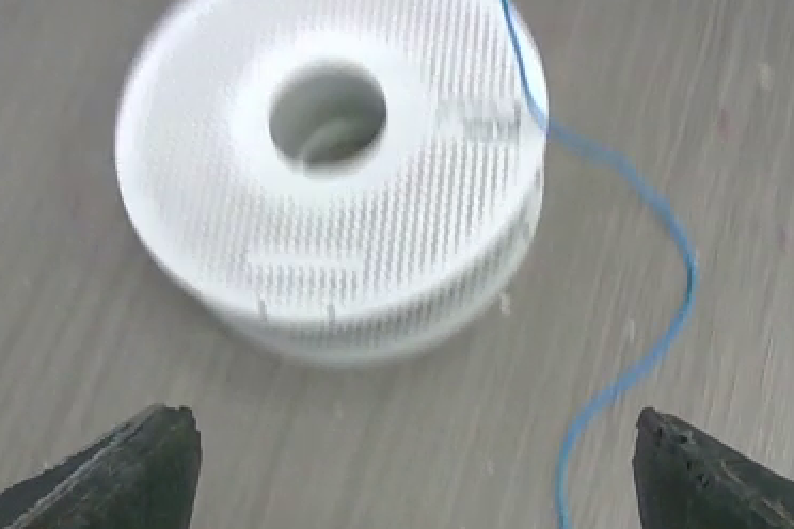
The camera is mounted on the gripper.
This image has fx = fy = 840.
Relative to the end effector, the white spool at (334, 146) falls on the left.
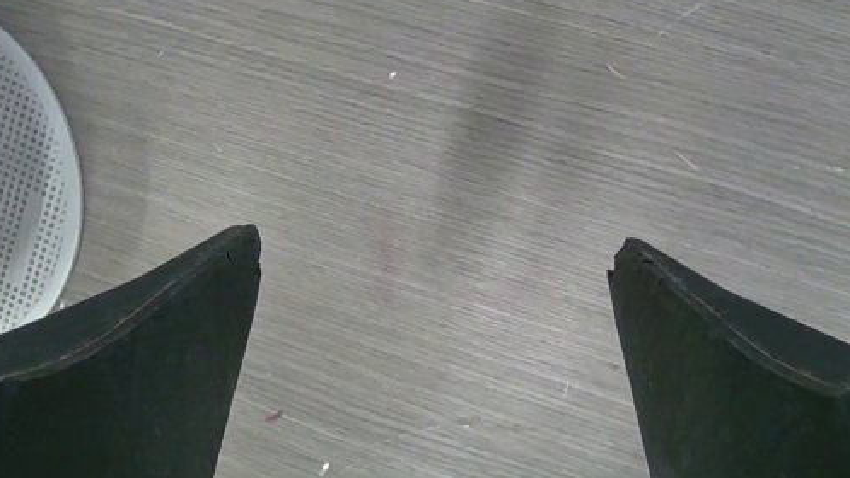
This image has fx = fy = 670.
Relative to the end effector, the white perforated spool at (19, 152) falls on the left.
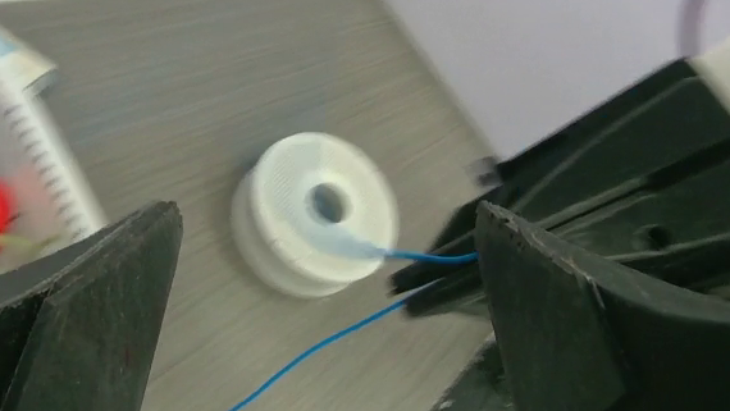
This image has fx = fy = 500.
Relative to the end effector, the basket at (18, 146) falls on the left.
